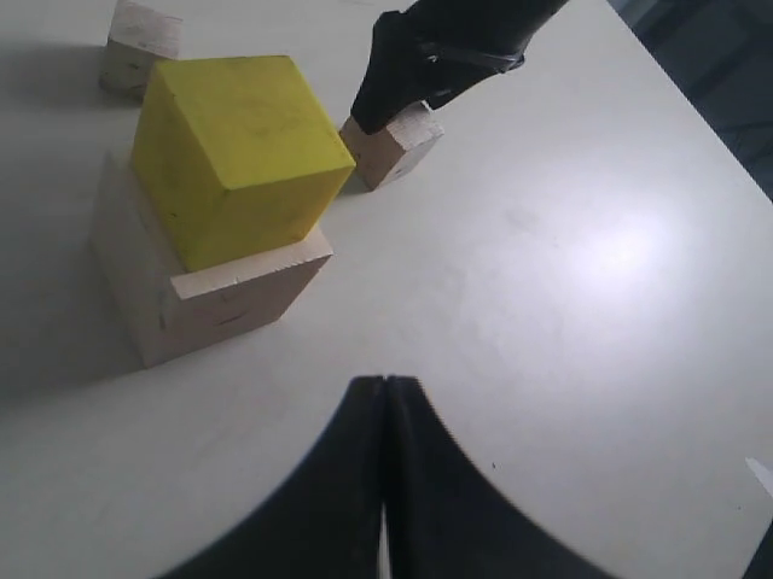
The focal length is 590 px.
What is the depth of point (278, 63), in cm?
24.5
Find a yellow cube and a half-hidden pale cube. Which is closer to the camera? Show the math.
Yellow cube: at (239, 157), depth ~ 21.2 cm
Half-hidden pale cube: at (178, 313), depth ~ 25.0 cm
Comparison: 21.2 < 25.0
Closer to the camera: yellow cube
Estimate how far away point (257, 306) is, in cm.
30.3
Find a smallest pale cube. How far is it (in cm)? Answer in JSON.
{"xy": [384, 156], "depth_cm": 41.8}
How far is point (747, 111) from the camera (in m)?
2.299
